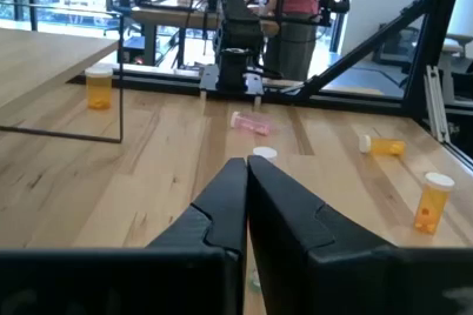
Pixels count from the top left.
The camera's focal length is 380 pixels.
alignment move for the white cap at pixel (439, 181), in inches? Positive means left and up. Answer: [-8.8, -5.8]
how far forward must the claw go to be level with the white cap at pixel (439, 181)
Measure in inches. Answer: 9.5
